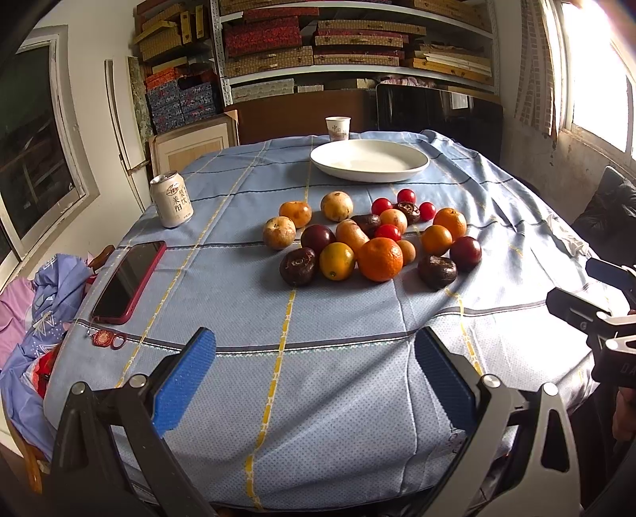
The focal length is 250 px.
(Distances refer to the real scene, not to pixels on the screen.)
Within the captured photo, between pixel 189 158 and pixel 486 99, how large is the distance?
6.903ft

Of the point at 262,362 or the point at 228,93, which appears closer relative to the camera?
the point at 262,362

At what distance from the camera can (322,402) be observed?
140mm

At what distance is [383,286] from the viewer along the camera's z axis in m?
0.236

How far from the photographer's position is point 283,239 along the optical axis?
289 mm

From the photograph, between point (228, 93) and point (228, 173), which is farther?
point (228, 93)

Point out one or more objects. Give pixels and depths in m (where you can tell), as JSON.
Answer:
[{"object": "paper cup", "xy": [338, 128], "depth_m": 0.623}, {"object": "red case", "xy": [129, 282], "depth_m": 0.269}, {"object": "white plate", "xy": [370, 160], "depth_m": 0.523}, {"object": "drink can", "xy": [171, 198], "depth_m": 0.349}, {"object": "fruits", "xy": [370, 234]}]

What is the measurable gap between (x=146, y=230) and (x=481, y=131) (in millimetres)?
1877

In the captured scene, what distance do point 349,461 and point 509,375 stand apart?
13.7 centimetres

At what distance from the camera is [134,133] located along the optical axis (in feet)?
3.720

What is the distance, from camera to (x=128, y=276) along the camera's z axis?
0.908 feet

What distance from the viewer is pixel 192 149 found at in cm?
130.8

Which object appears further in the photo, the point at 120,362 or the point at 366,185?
the point at 366,185

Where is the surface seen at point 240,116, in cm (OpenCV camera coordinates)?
(-46.2, -91.4, 128.5)

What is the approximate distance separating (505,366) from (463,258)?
5.18 inches

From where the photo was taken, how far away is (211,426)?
0.132 metres

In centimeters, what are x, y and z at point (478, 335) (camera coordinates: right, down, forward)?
(13.7, 6.1, 16.5)

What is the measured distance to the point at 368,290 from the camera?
0.233m
